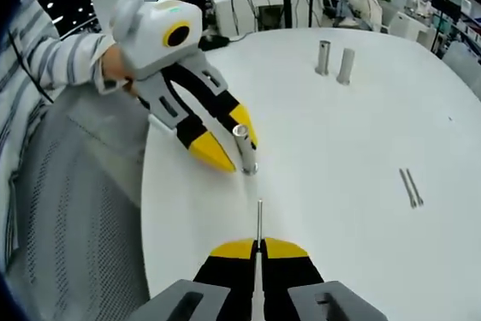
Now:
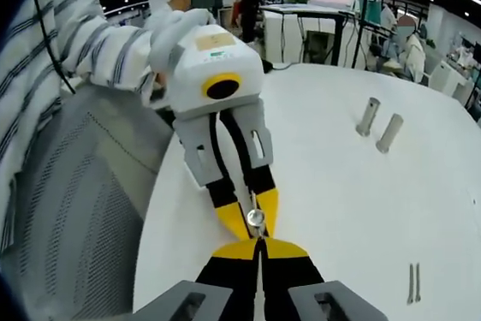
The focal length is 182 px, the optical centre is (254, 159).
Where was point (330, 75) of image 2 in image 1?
[284, 36]
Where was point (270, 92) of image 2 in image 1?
[229, 61]
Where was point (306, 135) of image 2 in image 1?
[270, 83]
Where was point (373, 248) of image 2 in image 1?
[357, 159]
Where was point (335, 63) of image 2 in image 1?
[289, 28]
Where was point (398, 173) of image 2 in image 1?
[363, 98]
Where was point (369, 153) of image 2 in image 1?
[331, 88]
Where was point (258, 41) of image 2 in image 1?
[211, 28]
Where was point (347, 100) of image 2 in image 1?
[303, 51]
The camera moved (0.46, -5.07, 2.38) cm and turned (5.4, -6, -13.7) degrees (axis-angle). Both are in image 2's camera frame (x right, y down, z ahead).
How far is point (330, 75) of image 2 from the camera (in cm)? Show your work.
In image 1: (284, 36)
Lens distortion: too large to triangulate
Depth by eye ≈ 40.7 cm
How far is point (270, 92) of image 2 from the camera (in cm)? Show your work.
In image 1: (229, 61)
Lens distortion: too large to triangulate
Depth by eye ≈ 35.1 cm
